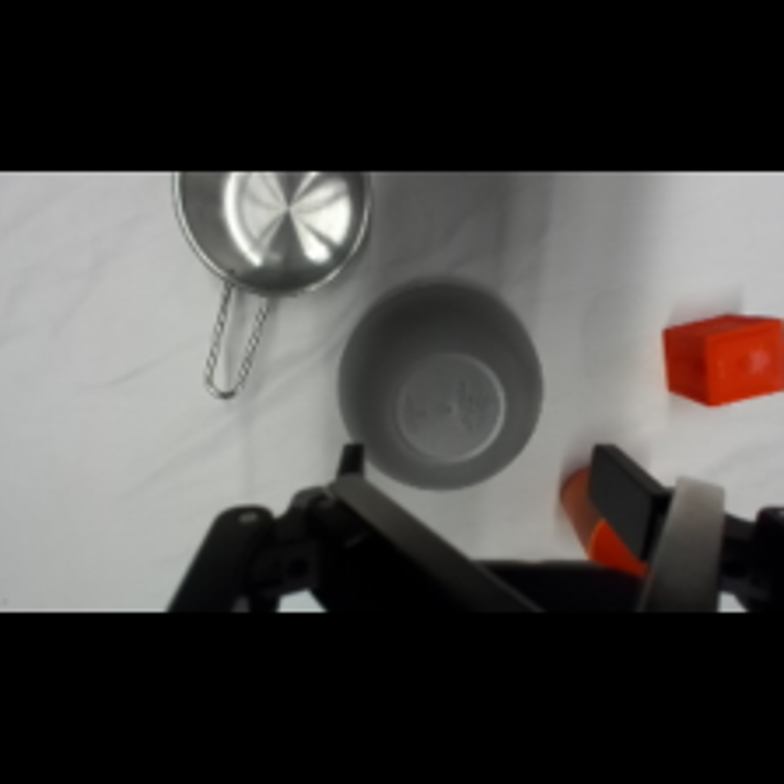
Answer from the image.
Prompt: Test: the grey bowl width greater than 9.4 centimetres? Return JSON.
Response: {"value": true}

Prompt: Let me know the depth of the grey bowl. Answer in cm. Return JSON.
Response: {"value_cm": 32}

